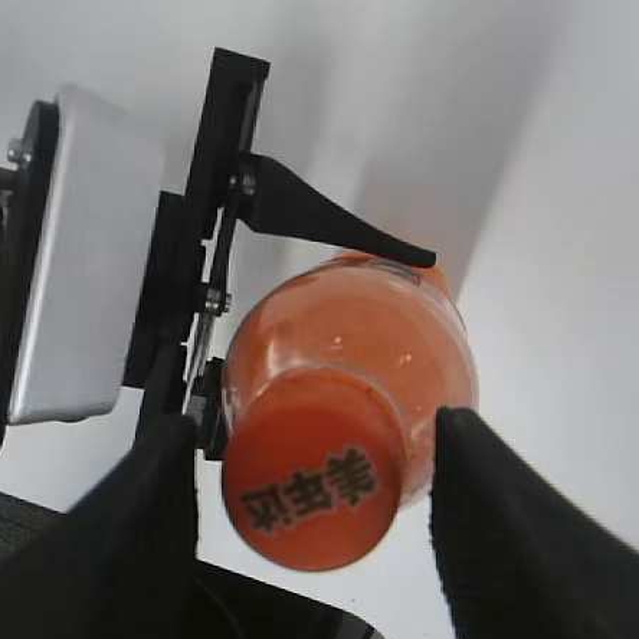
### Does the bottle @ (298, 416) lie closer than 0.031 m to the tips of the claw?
yes

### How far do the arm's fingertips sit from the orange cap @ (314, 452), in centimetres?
1.1 cm

